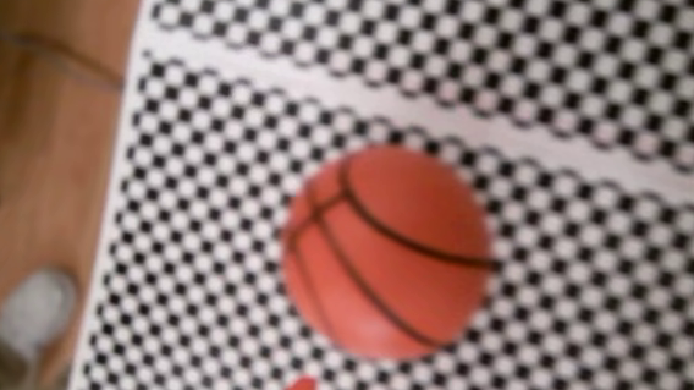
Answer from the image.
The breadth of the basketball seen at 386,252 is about 0.055 metres.
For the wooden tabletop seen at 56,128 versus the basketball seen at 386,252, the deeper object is the wooden tabletop.
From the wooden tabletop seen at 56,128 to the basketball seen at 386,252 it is 1.092 metres.
